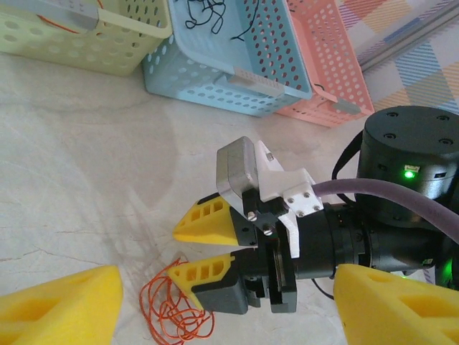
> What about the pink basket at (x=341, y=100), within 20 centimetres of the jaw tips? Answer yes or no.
no
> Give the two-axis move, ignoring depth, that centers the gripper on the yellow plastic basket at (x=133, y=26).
left: 7.2 centimetres, up: 7.9 centimetres
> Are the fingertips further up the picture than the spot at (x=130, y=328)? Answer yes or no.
yes
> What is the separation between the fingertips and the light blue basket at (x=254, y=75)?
approximately 24.9 centimetres
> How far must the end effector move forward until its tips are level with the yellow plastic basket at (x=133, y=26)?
approximately 17.8 centimetres
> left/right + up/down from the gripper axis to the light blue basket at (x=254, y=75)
right: 3.0 centimetres, up: 3.4 centimetres
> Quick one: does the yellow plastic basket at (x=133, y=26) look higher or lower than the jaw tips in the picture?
higher
